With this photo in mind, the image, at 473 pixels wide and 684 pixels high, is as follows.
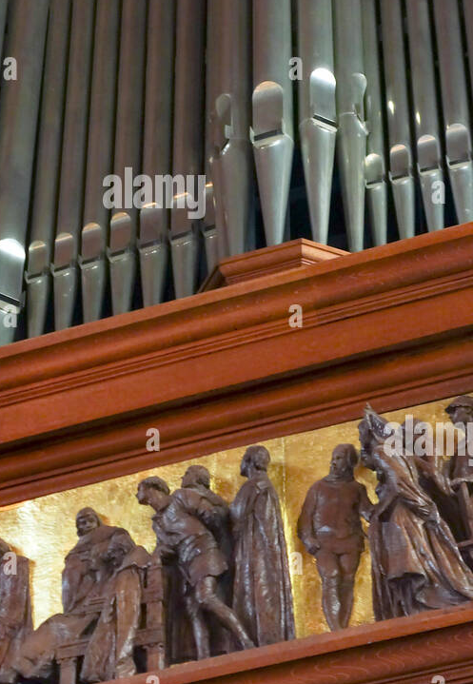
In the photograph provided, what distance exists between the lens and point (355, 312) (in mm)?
5765

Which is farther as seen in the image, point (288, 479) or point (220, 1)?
point (220, 1)

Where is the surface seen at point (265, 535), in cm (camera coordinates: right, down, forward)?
(8, 53, 556)

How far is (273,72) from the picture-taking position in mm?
6952

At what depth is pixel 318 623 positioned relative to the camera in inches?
213

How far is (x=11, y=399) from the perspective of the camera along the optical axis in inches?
238

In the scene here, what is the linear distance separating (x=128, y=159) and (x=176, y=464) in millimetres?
1695

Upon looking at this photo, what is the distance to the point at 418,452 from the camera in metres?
5.52

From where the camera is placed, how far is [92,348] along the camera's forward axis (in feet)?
19.6

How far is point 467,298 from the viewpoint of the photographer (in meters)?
5.67

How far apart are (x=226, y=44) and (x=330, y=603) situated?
2.54 meters

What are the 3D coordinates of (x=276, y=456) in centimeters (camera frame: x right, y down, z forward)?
(11, 33, 576)

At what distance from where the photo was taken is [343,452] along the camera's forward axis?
5.62m

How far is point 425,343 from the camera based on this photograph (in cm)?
571

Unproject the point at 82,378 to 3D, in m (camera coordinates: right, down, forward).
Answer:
(-0.46, 0.11, 5.99)

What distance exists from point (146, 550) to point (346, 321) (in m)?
0.87

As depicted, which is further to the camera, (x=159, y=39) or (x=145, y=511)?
(x=159, y=39)

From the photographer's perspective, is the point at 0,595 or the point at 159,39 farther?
the point at 159,39

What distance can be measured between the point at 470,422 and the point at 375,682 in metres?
0.85

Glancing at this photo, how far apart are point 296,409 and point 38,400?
0.80m

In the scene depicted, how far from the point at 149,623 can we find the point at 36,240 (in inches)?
78.5
